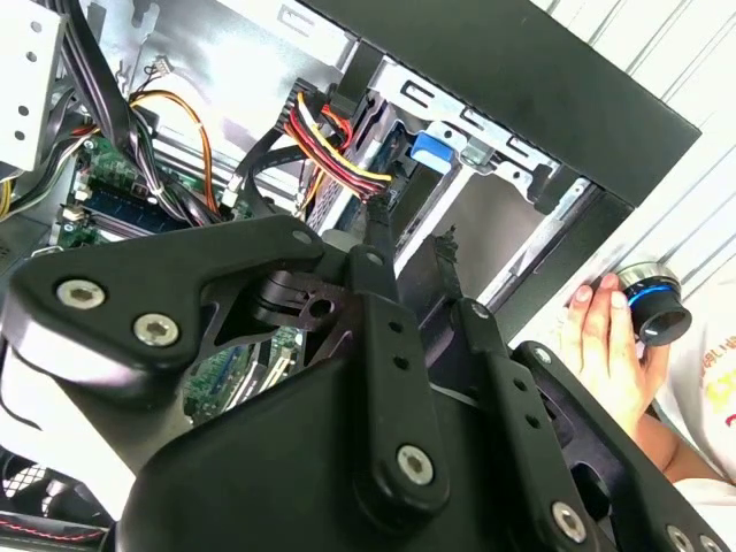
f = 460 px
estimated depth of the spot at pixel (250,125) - 32.8 centimetres
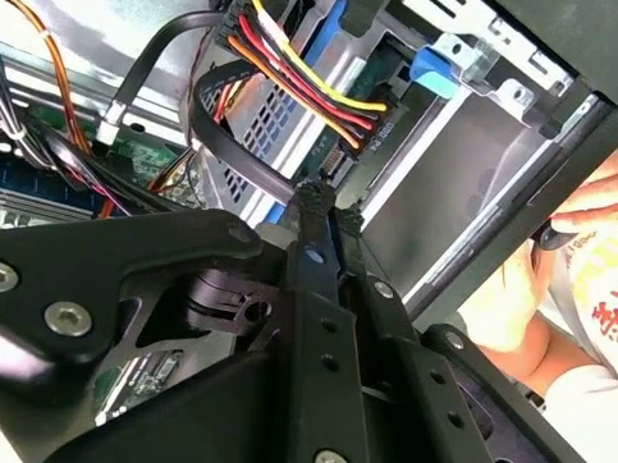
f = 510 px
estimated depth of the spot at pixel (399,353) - 9.7 centimetres
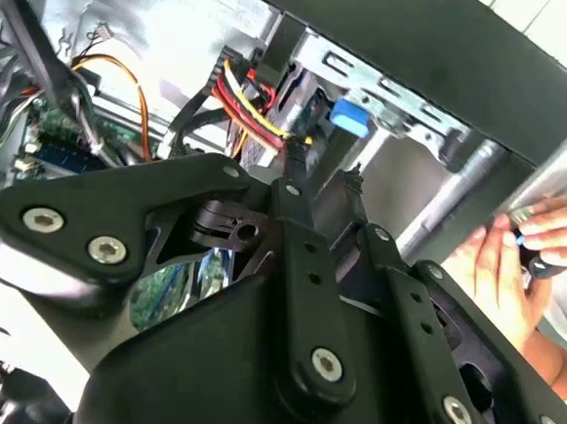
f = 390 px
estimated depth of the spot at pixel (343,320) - 7.5 centimetres
